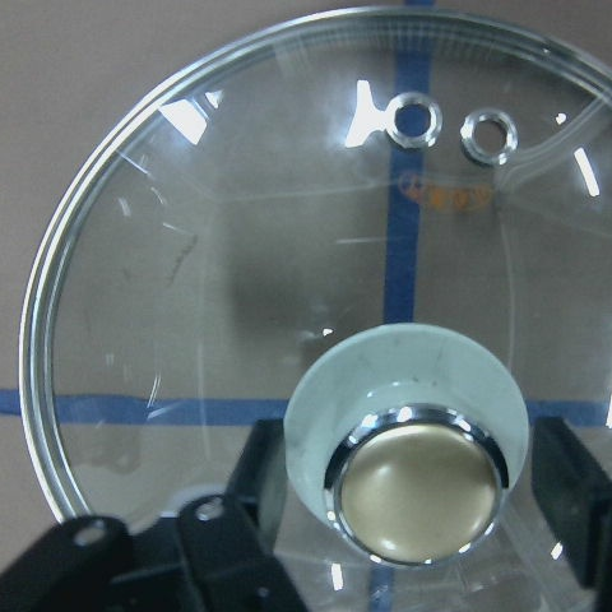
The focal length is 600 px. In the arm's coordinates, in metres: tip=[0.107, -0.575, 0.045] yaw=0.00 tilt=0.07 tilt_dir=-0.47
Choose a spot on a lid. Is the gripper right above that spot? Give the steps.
Lid: pixel (355, 171)
Spot straight below the gripper: (410, 448)
Error right in the image ~ -0.012 m
Error up in the image ~ 0.072 m
Image right, in the arm's axes = (cos(yaw), sin(yaw)) = (cos(0.00), sin(0.00)) = (1.000, 0.000)
Image up, in the arm's axes = (-sin(yaw), cos(yaw)) = (0.000, 1.000)
Move = error right * image right + error up * image up = -0.012 * (1.000, 0.000) + 0.072 * (0.000, 1.000) = (-0.012, 0.072) m
Goal = tip + move = (0.107, -0.575) + (-0.012, 0.072) = (0.095, -0.503) m
Distance to move = sqrt((-0.012)**2 + 0.072**2) = 0.073 m
Lined up (within 0.02 m)? 0.073 >= 0.02, so no
